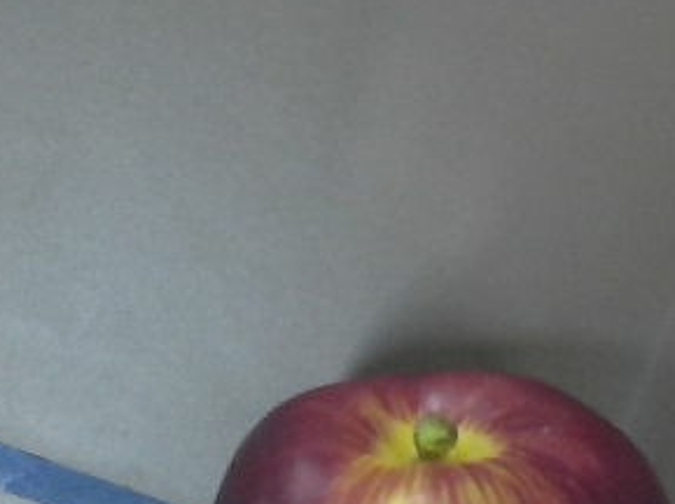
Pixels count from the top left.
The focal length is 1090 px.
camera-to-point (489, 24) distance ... 195 mm
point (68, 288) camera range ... 213 mm
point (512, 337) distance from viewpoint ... 200 mm
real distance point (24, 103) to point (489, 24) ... 88 mm
